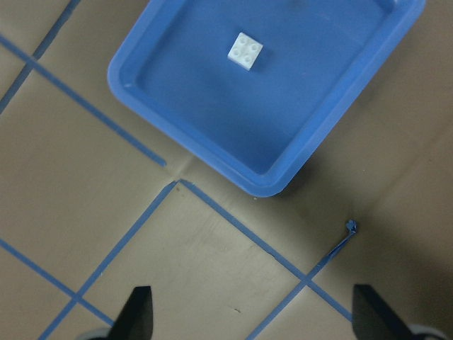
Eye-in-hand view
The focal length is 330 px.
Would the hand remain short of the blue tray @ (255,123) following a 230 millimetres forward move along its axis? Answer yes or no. Yes.
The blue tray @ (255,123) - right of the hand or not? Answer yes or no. Yes.
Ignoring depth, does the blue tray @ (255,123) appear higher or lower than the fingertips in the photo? Higher.
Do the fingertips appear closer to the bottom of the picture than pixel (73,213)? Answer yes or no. Yes.
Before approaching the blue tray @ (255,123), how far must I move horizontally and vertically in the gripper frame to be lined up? Right: 24 millimetres, up: 91 millimetres.
